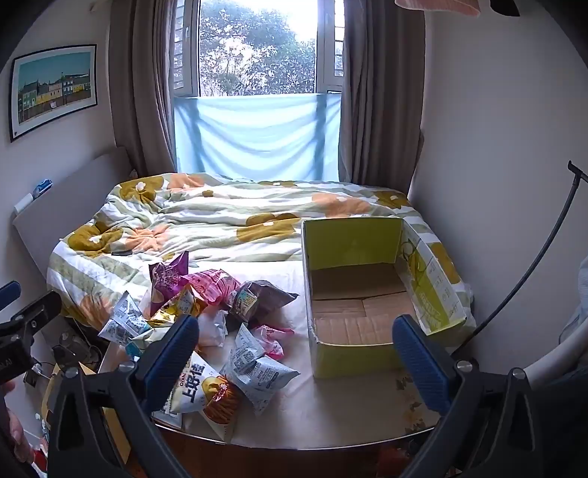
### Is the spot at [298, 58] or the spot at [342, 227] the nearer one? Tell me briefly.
It looks like the spot at [342, 227] is nearer.

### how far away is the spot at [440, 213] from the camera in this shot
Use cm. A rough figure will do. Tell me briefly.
That's 109 centimeters.

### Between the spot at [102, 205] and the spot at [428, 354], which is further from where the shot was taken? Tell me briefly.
The spot at [102, 205].

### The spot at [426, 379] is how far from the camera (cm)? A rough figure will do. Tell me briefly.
Depth: 7 centimeters.

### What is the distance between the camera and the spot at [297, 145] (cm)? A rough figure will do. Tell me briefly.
I'd estimate 157 centimeters.

